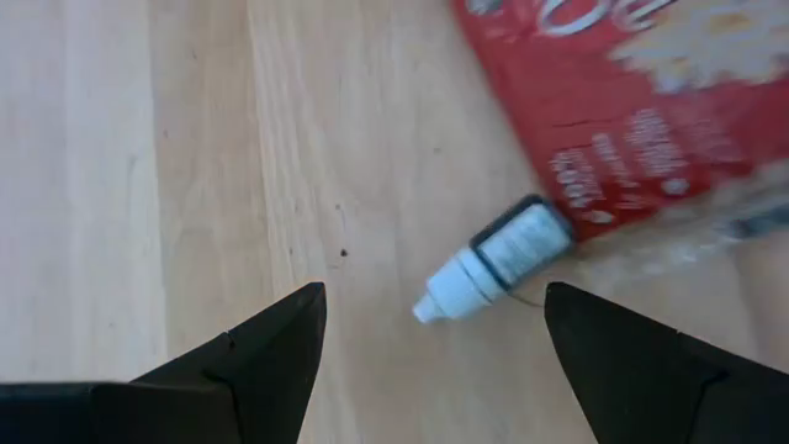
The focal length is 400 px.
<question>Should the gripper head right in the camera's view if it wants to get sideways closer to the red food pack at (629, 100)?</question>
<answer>yes</answer>
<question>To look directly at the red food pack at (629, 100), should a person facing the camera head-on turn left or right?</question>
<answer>left</answer>
